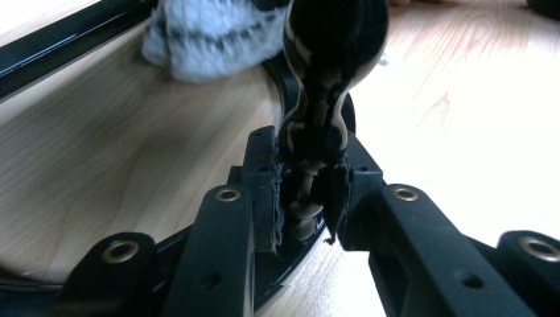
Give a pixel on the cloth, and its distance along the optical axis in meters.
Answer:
[204, 36], 0.175 meters

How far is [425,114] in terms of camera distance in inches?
7.24

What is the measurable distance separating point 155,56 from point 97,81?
0.046 metres

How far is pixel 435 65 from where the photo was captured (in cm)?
21.2

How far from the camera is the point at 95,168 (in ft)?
0.499

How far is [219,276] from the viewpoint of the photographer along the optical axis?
0.053 m

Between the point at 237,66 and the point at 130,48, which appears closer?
the point at 237,66

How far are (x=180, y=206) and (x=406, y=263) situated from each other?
11.1 centimetres

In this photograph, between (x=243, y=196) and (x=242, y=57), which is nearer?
(x=243, y=196)

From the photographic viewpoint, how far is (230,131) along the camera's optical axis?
170 mm

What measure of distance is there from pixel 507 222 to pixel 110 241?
0.175 meters

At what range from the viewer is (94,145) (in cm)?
16.0

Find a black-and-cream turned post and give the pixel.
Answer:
(317,119)

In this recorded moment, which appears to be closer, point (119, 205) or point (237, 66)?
point (119, 205)

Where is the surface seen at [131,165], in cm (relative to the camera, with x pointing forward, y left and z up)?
(15.4, 8.0, -0.4)

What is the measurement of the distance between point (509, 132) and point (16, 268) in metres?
0.272

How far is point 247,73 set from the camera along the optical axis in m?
0.198

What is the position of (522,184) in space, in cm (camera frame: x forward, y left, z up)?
(15.8, -13.6, -1.5)

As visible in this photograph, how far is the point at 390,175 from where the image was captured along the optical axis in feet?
0.517
